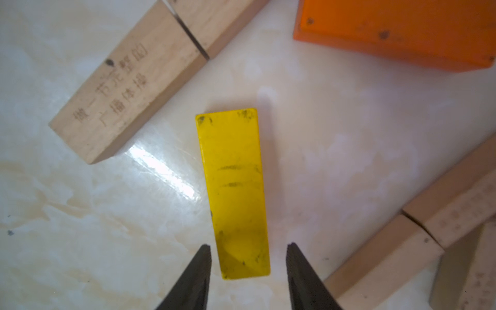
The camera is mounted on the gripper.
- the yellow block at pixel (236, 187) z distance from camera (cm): 8.6
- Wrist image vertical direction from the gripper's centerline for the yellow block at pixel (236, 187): up
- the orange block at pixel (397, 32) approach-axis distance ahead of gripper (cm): 2.6
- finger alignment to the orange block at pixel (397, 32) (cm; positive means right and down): (6.4, -9.9)
